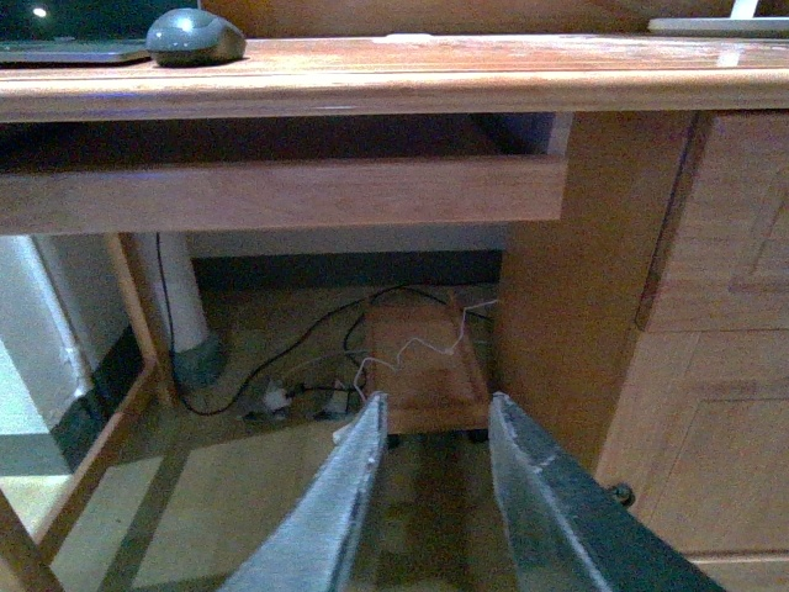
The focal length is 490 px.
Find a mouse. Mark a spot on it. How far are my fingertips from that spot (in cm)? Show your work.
Where the fingertips would meet: pixel (433, 412), depth: about 10.0 cm
Mouse: pixel (195, 35), depth: about 37.7 cm
Forward = object depth - fingertip depth = 37.7 - 10.0 = 27.7 cm
Right of the fingertips: about -16.3 cm
Down from the fingertips: about -22.9 cm
Total distance = sqrt(forward^2 + right^2 + down^2) = sqrt(27.7^2 + (-16.3)^2 + (-22.9)^2) = 39.5 cm
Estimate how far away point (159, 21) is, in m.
0.38
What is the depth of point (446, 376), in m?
1.06
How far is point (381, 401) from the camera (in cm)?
9.7
